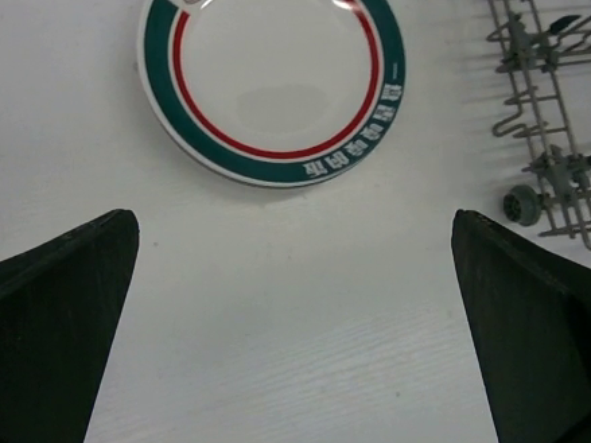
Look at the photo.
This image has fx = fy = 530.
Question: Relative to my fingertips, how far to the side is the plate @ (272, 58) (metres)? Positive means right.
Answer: -0.026

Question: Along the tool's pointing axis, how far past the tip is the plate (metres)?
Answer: 0.247

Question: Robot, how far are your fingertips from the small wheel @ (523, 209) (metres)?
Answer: 0.333

